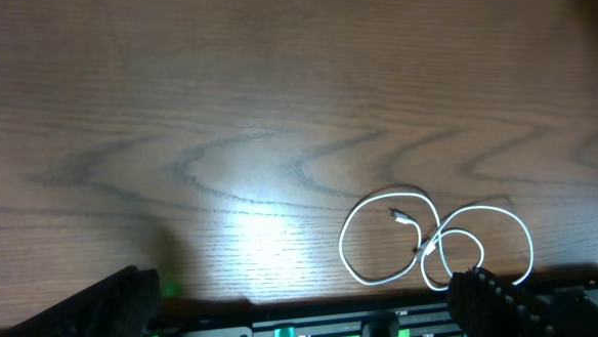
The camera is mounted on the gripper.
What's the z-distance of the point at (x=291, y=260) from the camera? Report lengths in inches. about 14.5 in
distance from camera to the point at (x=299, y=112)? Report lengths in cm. about 32.0 cm
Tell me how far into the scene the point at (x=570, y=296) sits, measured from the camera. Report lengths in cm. about 41.1 cm
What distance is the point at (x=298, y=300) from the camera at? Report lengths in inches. about 15.2 in
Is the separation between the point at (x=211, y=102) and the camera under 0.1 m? no
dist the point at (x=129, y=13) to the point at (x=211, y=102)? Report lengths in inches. about 3.7 in
